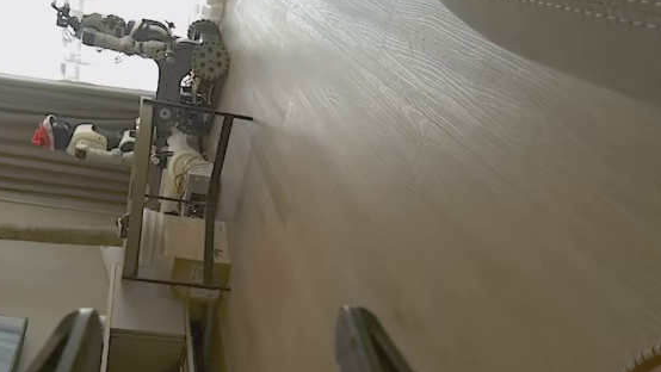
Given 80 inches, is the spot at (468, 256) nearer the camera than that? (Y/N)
Y
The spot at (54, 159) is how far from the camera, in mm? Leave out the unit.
3850
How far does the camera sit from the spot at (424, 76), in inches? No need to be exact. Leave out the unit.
45
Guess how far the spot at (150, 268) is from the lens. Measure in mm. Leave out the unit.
2536
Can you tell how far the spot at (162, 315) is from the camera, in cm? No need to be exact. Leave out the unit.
247
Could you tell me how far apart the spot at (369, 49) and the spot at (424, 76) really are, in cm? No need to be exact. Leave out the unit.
29
